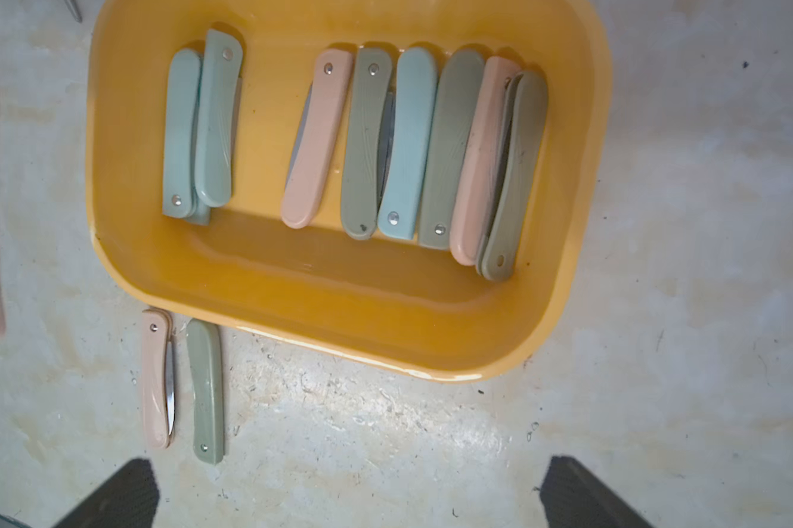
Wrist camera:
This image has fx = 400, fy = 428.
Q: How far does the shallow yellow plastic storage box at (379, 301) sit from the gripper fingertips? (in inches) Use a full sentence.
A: The separation between the fingertips and the shallow yellow plastic storage box at (379, 301) measures 5.6 in.
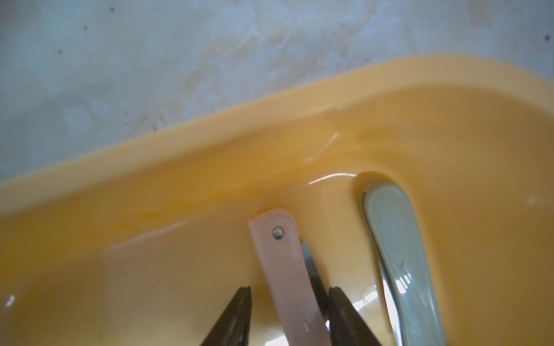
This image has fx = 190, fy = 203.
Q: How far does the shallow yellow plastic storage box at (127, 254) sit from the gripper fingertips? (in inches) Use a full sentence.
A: The separation between the fingertips and the shallow yellow plastic storage box at (127, 254) measures 2.9 in.
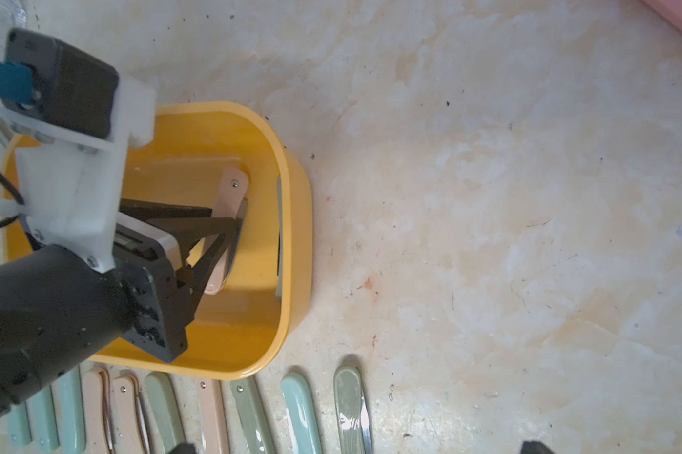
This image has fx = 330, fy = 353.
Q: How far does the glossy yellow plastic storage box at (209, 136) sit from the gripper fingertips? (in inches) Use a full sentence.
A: The separation between the fingertips and the glossy yellow plastic storage box at (209, 136) measures 9.0 in.
